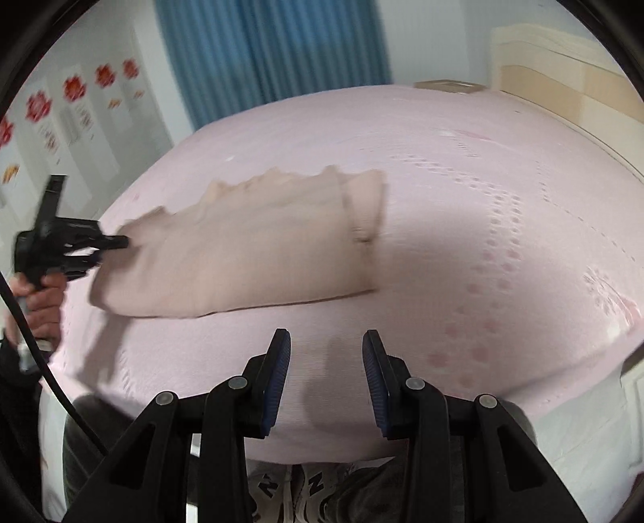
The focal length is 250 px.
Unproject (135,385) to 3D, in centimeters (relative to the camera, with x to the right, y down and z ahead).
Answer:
(-19.1, 11.2, 17.5)

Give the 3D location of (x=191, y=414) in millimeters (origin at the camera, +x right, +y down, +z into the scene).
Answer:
(-45, 47, 65)

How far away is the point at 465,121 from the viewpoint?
529 millimetres

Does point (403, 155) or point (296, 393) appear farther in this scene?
point (403, 155)

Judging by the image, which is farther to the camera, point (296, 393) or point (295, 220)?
point (295, 220)

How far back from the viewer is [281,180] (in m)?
0.356

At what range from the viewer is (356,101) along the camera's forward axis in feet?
2.721

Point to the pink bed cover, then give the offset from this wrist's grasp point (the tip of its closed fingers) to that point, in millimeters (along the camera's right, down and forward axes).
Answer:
(463, 181), offset (197, -170, 178)

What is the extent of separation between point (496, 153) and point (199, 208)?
1.835ft

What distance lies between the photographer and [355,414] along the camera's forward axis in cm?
14.3

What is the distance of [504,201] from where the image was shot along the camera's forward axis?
0.265 m

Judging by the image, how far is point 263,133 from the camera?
2.263 feet

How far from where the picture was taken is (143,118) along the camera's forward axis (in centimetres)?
160.4

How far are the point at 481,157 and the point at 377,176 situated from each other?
0.230 meters

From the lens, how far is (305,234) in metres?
0.232

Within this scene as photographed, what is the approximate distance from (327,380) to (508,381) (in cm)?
13.4

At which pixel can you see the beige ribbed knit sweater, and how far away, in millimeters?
(242,254), 232 millimeters

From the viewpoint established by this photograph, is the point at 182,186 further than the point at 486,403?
Yes

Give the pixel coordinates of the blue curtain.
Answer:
(274,52)

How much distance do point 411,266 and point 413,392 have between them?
0.529 feet
